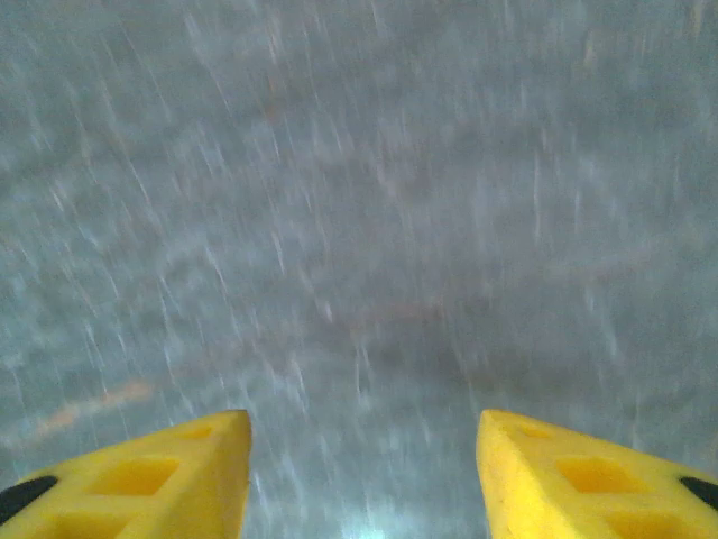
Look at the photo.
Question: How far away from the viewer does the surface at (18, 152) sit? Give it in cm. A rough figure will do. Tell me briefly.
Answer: In camera coordinates, the surface at (18, 152) has a depth of 18 cm.

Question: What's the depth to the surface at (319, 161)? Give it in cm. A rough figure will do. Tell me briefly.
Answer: The depth of the surface at (319, 161) is 15 cm.

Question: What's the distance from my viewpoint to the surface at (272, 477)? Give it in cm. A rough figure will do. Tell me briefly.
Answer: The range from the camera to the surface at (272, 477) is 15 cm.

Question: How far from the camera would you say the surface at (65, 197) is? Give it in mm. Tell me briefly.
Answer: The estimated depth of the surface at (65, 197) from the camera is 174 mm.

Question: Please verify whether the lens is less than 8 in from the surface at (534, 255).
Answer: Yes

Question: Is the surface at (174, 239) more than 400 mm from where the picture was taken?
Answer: No

